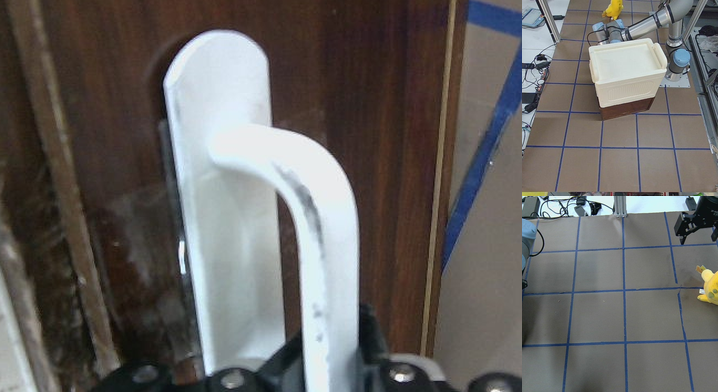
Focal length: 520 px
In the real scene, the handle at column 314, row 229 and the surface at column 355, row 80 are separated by 8.4 cm, point to point.
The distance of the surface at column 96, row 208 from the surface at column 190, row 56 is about 3.9 cm.
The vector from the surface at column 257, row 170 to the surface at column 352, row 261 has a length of 3.1 cm.
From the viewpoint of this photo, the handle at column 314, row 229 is 11.3 cm away.
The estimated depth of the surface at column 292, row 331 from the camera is 17.6 cm.
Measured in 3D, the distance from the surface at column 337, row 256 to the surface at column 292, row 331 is 6.7 cm.
